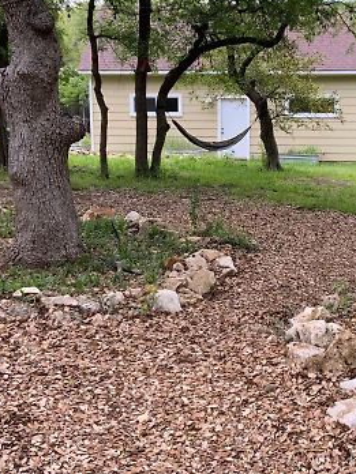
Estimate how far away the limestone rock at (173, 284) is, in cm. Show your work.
Edges: (161, 283), (185, 284)
Real size ≈ 17.0 cm
Apparent size = √((185 − 161)² + (284 − 283)²) = 24 px
Focal length ≈ 610 px
Depth = focal length × real size ÷ apparent size = 610 × 17.0 ÷ 24 = 432.1 cm
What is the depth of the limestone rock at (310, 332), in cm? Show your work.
Edges: (289, 327), (335, 337)
Real size ≈ 25.1 cm
Apparent size = √((335 − 289)² + (337 − 327)²) = 47 px
Depth = focal length × real size ÷ apparent size = 610 × 25.1 ÷ 47 = 325.8 cm
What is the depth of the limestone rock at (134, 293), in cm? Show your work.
Edges: (124, 294), (143, 292)
Real size ≈ 12.6 cm
Apparent size = √((143 − 124)² + (294 − 292)²) = 19 px
Depth = focal length × real size ÷ apparent size = 610 × 12.6 ÷ 19 = 404.5 cm
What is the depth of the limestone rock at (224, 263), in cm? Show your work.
Edges: (212, 266), (235, 266)
Real size ≈ 18.3 cm
Apparent size = 235 − 212 = 23 px
Depth = focal length × real size ÷ apparent size = 610 × 18.3 ÷ 23 = 485.3 cm
